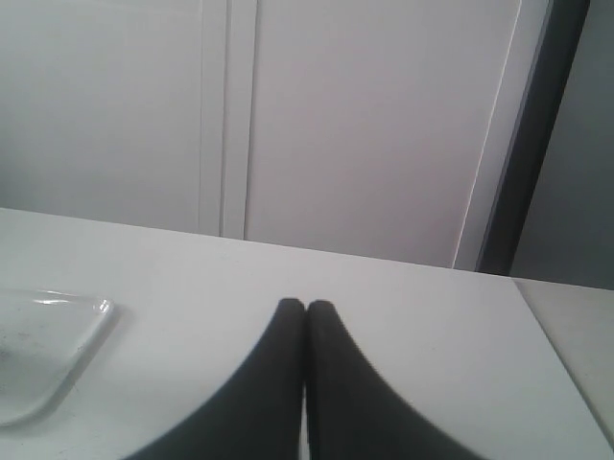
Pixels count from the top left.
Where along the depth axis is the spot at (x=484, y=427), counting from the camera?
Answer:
Close to 0.455 m.
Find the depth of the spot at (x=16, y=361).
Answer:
Depth: 0.467 m.
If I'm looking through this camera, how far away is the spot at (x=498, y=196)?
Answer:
About 1.126 m.
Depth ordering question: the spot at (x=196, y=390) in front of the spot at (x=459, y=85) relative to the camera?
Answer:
Yep
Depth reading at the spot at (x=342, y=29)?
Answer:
About 1.052 m.
